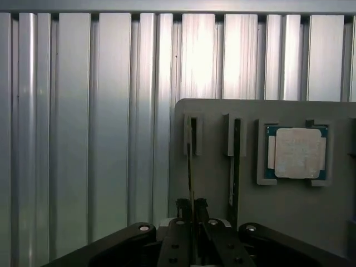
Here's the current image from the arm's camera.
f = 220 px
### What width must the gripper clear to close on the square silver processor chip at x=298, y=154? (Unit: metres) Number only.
0.040

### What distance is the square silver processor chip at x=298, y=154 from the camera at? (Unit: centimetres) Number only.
18.5

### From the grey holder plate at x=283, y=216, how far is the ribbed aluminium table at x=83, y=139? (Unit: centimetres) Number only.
20.2

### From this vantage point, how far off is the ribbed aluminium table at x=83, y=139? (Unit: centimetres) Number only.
21.1

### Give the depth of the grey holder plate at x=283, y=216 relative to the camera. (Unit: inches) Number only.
7.9

